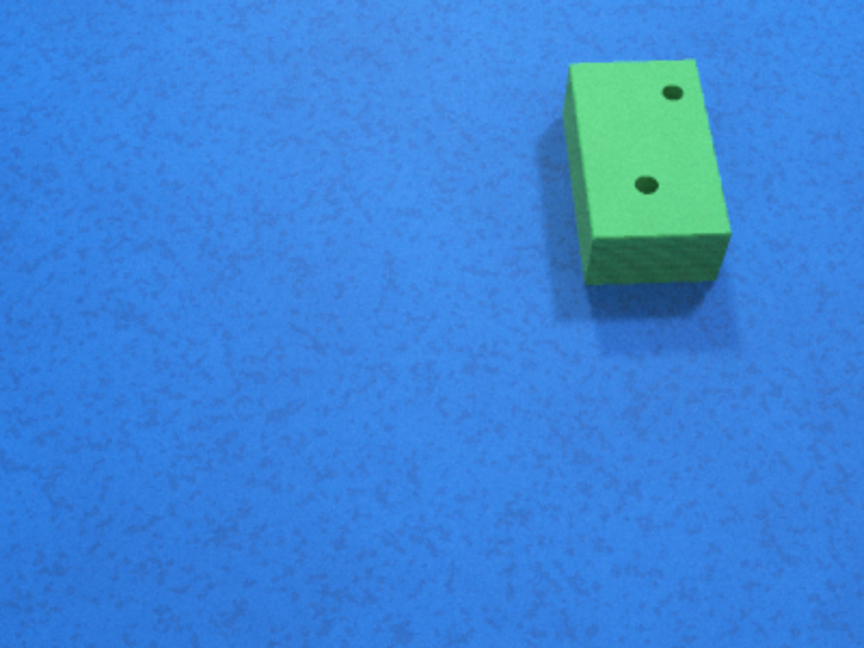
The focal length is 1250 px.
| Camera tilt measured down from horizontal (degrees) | 56 |
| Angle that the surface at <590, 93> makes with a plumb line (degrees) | 90 |
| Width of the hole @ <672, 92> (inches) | 0.3 |
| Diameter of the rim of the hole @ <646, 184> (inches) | 0.3 |
